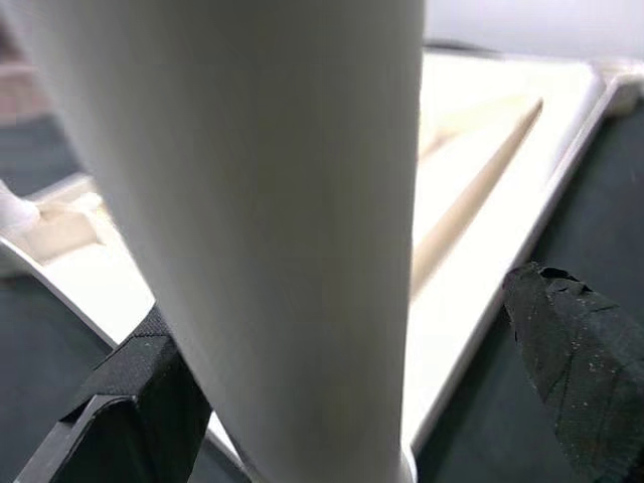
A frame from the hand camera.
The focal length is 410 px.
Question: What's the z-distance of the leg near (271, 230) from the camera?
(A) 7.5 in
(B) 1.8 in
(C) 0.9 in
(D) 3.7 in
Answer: (B) 1.8 in

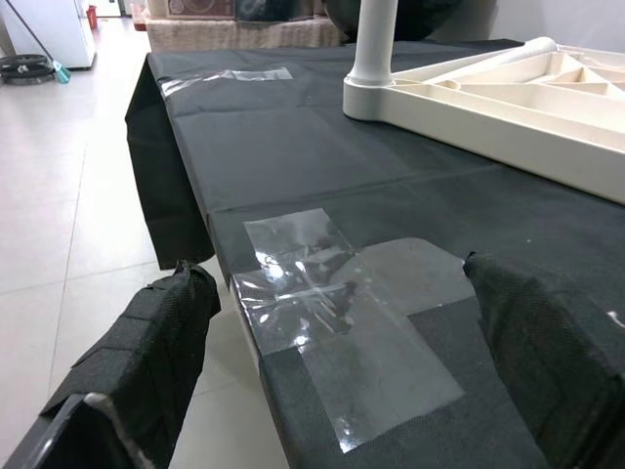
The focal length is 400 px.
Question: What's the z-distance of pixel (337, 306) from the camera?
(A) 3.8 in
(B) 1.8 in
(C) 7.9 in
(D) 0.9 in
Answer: (C) 7.9 in

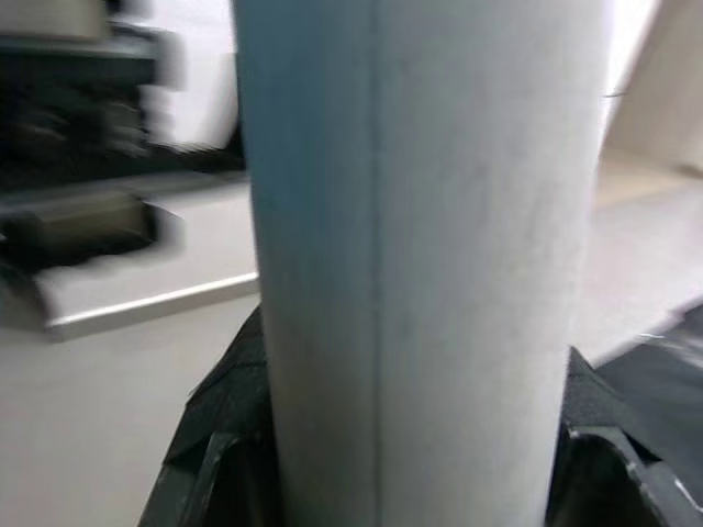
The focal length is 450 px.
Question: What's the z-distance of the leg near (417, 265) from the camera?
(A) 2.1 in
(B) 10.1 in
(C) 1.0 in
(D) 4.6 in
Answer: (A) 2.1 in

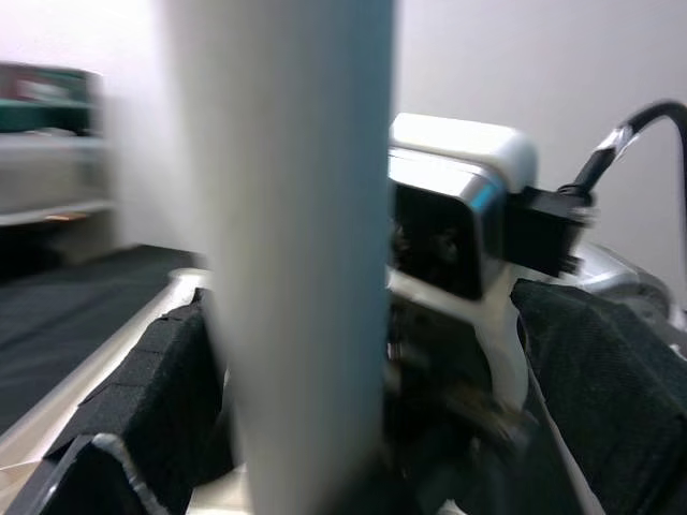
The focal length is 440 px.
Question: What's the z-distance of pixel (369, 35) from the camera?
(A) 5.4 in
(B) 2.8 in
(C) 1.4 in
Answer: (B) 2.8 in

